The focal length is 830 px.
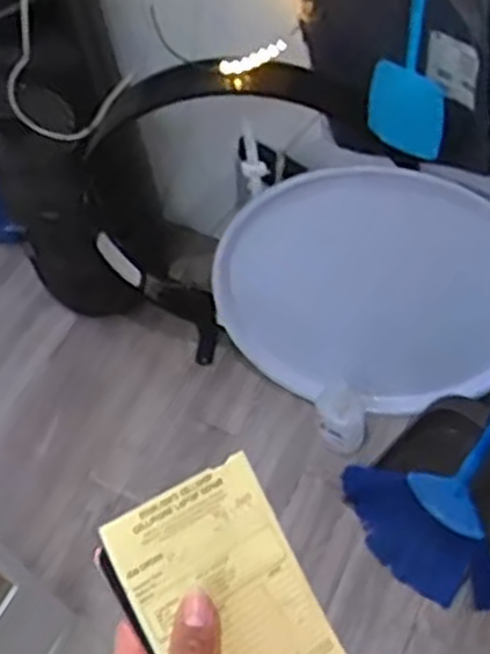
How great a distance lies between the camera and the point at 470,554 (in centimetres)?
141.3

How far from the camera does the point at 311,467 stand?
1649 millimetres

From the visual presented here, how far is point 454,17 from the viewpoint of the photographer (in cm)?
105.7

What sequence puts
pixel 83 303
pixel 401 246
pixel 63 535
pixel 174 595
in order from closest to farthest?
pixel 174 595, pixel 401 246, pixel 63 535, pixel 83 303

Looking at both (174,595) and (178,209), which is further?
(178,209)

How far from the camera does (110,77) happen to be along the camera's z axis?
4.662ft

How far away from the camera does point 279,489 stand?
167.2 cm

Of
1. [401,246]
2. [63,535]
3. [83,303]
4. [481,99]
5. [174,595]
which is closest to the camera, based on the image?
[174,595]

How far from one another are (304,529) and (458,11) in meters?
1.004

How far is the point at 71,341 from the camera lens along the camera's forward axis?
1699mm

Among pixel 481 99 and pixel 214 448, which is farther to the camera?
pixel 214 448

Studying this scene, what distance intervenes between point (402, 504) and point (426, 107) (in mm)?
686

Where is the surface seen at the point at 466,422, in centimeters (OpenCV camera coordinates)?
(42.4, 18.4, 157.0)

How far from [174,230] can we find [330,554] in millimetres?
821

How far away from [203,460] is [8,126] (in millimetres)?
737

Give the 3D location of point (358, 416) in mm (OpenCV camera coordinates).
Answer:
(216, 171, 1568)

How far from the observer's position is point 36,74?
4.095 ft

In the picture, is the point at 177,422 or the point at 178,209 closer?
the point at 177,422

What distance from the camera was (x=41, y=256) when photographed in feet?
5.541

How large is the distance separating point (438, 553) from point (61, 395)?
0.775m

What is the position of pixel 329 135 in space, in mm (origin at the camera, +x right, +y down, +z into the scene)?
(142, -320, 1392)

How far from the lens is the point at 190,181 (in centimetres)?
172.4

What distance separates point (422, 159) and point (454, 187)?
75mm
